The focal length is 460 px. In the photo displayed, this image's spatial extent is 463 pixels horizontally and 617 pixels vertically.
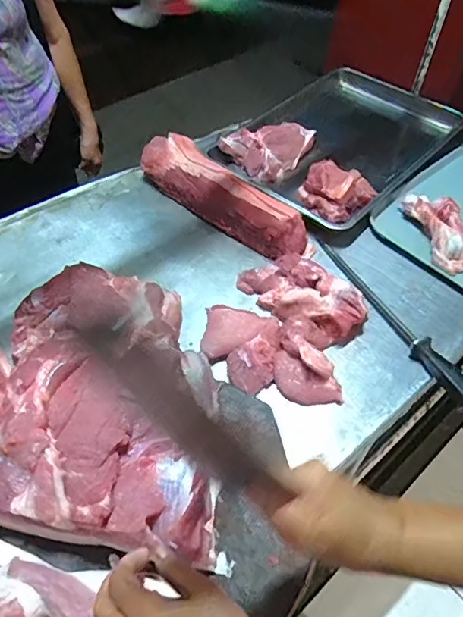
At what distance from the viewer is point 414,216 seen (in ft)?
3.044

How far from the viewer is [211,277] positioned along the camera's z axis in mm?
857

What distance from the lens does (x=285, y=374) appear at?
69.9 centimetres

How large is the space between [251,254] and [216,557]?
56.6cm

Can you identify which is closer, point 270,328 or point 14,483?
point 14,483

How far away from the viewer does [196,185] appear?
93.5cm

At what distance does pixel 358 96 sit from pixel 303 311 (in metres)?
0.821

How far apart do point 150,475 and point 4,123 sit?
0.890 meters

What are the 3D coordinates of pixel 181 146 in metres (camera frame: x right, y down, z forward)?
(-0.105, -0.343, 0.970)

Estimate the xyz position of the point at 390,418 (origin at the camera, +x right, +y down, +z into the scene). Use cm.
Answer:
(23.7, 16.4, 68.4)

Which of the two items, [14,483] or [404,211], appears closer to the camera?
[14,483]

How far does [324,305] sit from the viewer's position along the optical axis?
0.751 meters

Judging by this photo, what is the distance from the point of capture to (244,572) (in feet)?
1.514

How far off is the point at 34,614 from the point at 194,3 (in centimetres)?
71.5

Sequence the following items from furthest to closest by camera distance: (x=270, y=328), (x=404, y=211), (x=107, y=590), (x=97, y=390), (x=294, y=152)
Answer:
(x=294, y=152) → (x=404, y=211) → (x=270, y=328) → (x=97, y=390) → (x=107, y=590)

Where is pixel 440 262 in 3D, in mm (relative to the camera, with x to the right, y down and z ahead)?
(389, -85, 852)

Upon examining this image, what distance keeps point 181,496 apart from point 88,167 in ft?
3.426

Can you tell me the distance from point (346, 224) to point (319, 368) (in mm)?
337

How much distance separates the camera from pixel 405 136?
1.287 m

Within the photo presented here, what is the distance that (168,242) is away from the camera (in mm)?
901

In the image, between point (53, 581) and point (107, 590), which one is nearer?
point (107, 590)

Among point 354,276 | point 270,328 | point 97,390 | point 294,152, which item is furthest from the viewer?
point 294,152

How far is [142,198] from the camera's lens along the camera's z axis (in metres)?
0.991
